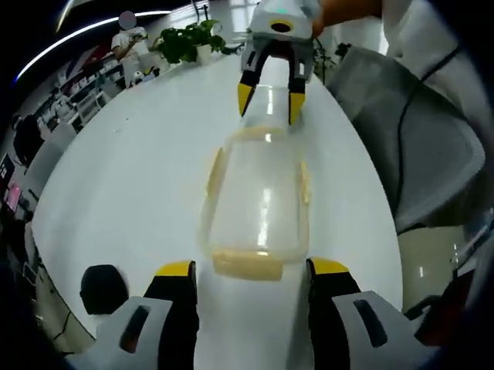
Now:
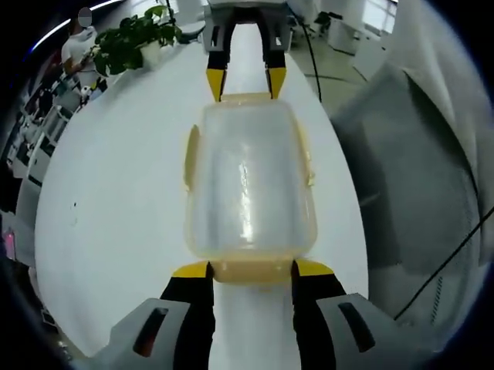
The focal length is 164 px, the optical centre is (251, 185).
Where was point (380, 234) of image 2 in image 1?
[366, 130]
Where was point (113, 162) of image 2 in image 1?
[174, 95]
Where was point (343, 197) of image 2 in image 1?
[332, 107]
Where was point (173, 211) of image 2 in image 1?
[221, 103]
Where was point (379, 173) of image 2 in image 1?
[357, 101]
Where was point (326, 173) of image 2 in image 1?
[319, 98]
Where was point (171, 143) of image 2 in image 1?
[223, 86]
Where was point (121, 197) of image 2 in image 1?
[180, 105]
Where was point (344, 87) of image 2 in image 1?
hidden
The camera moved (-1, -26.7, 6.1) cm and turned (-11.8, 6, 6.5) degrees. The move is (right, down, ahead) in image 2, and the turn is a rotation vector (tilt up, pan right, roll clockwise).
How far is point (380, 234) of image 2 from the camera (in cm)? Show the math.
Match in image 1: (366, 130)
Lens distortion: too large to triangulate
Depth by eye ≈ 18.9 cm
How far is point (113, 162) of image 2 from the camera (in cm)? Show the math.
Match in image 1: (174, 95)
Lens distortion: too large to triangulate
Depth by eye ≈ 25.4 cm
